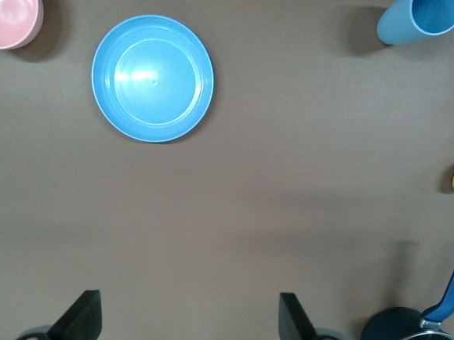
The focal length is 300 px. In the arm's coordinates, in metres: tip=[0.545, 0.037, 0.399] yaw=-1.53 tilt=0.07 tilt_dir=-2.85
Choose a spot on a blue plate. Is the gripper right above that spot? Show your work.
Blue plate: pixel (152, 74)
Going straight down, the gripper lands at: (200, 181)
Offset right in the picture ~ -0.079 m
Offset up in the picture ~ 0.185 m
Picture right, in the arm's axes = (cos(yaw), sin(yaw)) = (cos(-1.53), sin(-1.53)) = (0.041, -0.999)
Picture up, in the arm's axes = (-sin(yaw), cos(yaw)) = (0.999, 0.041)
Move = offset right * picture right + offset up * picture up = -0.079 * (0.041, -0.999) + 0.185 * (0.999, 0.041) = (0.182, 0.087) m
New position = tip + move = (0.545, 0.037) + (0.182, 0.087) = (0.727, 0.124) m
Distance to move = sqrt(0.182**2 + 0.087**2) = 0.202 m
Lined up (within 0.02 m)? 0.202 >= 0.02, so no
